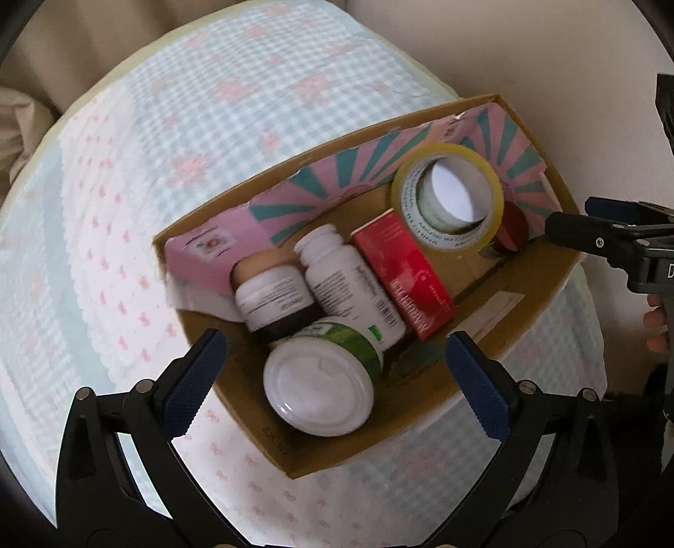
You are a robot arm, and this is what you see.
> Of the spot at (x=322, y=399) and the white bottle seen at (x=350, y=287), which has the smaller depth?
the spot at (x=322, y=399)
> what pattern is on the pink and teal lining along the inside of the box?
It has sunburst-style rays alternating between pink and teal.
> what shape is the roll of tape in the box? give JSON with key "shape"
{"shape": "ring"}
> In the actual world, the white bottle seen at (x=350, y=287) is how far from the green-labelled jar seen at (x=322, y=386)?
roughly 7.7 cm
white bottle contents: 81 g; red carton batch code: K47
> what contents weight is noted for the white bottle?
The white bottle's contents are noted as 81 g.
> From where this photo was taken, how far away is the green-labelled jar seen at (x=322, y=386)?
roughly 13.6 cm
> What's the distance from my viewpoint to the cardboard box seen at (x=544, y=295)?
roughly 13.5 cm
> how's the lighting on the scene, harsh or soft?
soft and fairly dim
